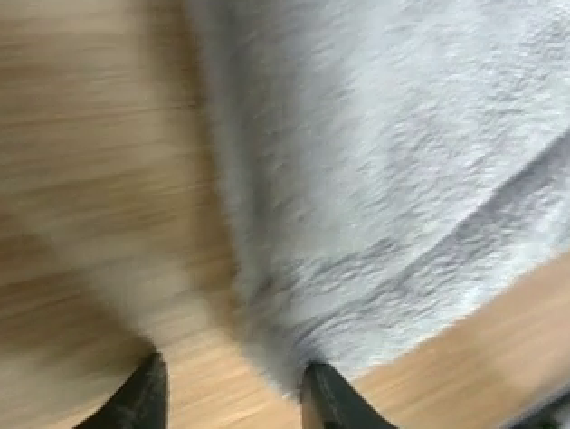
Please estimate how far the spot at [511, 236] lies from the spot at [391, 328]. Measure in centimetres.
That's roughly 3.6 cm.
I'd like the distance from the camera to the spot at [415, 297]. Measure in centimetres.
Somewhere near 15.7 cm.
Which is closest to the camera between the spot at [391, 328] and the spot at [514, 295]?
The spot at [391, 328] is closest.
